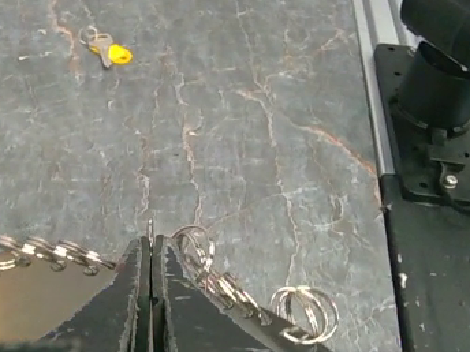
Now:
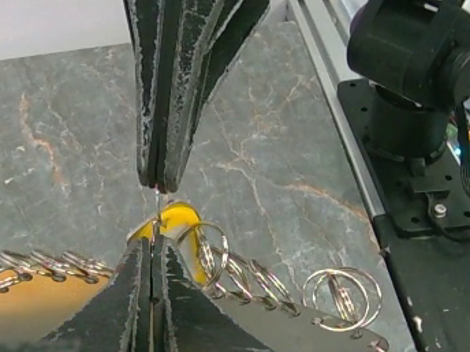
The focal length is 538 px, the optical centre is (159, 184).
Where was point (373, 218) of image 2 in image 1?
[381, 176]
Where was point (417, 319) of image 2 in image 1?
[403, 276]
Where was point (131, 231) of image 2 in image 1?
[137, 131]
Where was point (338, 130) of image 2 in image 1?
[366, 88]
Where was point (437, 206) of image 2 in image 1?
[449, 177]
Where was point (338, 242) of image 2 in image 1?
[341, 189]
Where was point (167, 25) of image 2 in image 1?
moved
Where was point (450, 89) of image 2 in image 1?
out of view
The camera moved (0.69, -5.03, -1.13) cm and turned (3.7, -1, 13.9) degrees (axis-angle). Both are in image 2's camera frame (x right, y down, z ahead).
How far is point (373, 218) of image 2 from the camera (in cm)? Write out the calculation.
In image 1: (381, 176)
Lens distortion: small
With the camera's turn undone = (381, 176) rotated by (-3.7, 1, -13.9) degrees = (387, 156)
Disparity in y = 156 − 218 = -62 px
Pixels from centre = 156 − 184 = -28 px
Depth = (focal length × move down − pixels from centre × move ahead) ÷ disparity = (538 × (-5.03) − (-28) × (-1.13)) ÷ (-62) = (-2706.14 − 31.64) ÷ (-62) = -2737.78 ÷ (-62) = 44.2 cm
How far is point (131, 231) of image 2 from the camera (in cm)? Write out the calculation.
In image 1: (137, 131)
Lens distortion: small
With the camera's turn undone = (137, 131) rotated by (-3.7, 1, -13.9) degrees = (139, 171)
Disparity in y = 171 − 231 = -60 px
Pixels from centre = 171 − 184 = -13 px
Depth = (focal length × move down − pixels from centre × move ahead) ÷ disparity = (538 × (-5.03) − (-13) × (-1.13)) ÷ (-60) = (-2706.14 − 14.69) ÷ (-60) = -2720.83 ÷ (-60) = 45.3 cm
